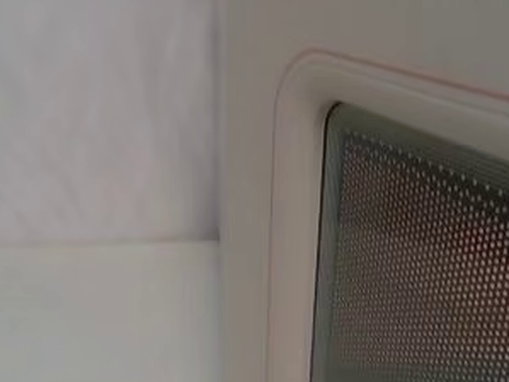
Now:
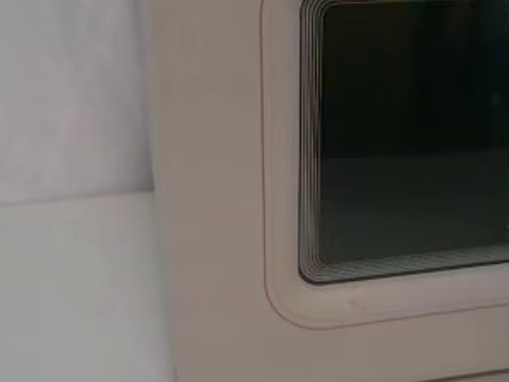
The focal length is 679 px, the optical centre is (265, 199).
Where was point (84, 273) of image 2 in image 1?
[147, 316]
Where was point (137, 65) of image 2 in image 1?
[213, 121]
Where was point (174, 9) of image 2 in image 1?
[265, 92]
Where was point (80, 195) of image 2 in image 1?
[148, 239]
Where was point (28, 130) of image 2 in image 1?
[106, 175]
